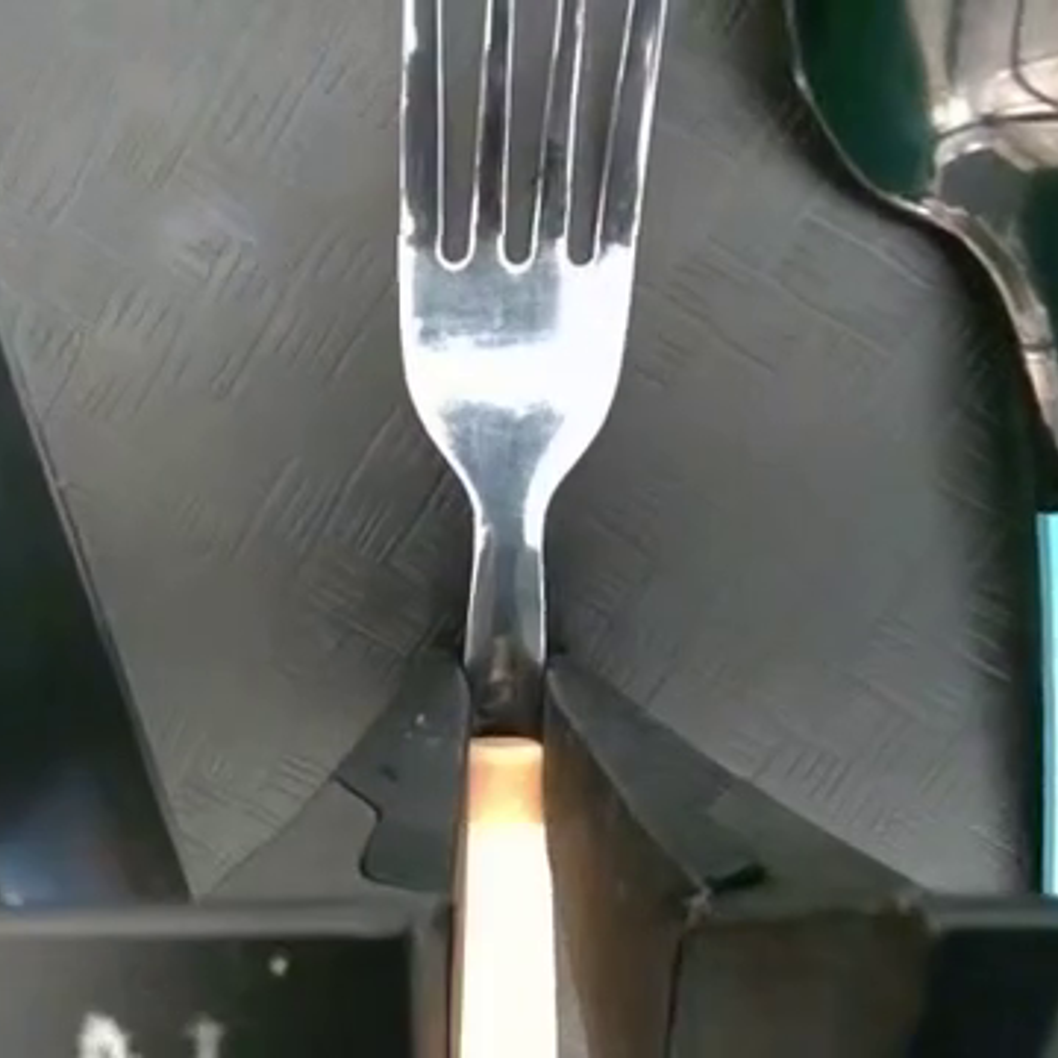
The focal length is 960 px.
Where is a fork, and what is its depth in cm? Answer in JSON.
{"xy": [512, 321], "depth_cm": 10.1}
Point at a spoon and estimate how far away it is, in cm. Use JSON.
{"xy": [971, 92], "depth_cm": 8.8}
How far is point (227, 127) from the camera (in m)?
0.096
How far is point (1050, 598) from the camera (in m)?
0.103
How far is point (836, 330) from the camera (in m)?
0.098
